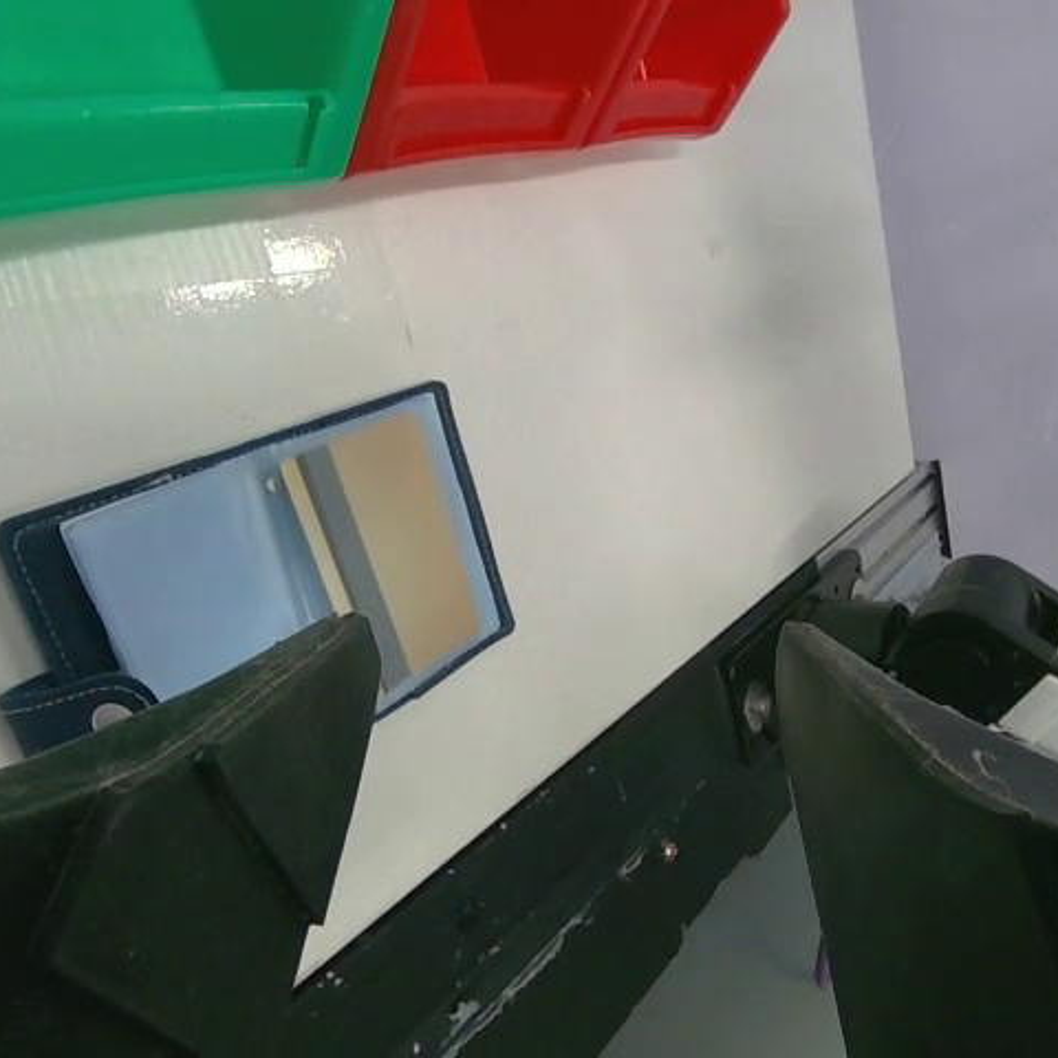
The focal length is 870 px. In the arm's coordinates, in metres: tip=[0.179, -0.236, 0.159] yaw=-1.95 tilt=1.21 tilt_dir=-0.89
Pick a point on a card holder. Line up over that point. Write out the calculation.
Card holder: pixel (162, 578)
Where the gripper would land: (183, 614)
Gap right in the image ≈ -0.007 m
Gap up in the image ≈ 0.009 m
Image right, in the arm's axes = (cos(yaw), sin(yaw)) = (cos(-1.95), sin(-1.95)) = (-0.370, -0.929)
Image up, in the arm's axes = (-sin(yaw), cos(yaw)) = (0.929, -0.370)
Move = gap right * image right + gap up * image up = -0.007 * (-0.370, -0.929) + 0.009 * (0.929, -0.370) = (0.011, 0.003) m
Goal = tip + move = (0.179, -0.236) + (0.011, 0.003) = (0.190, -0.233) m
Distance to move = sqrt(0.011^2 + 0.003^2) = 0.011 m
Lined up already (within 0.02 m)? 0.011 < 0.02, so yes
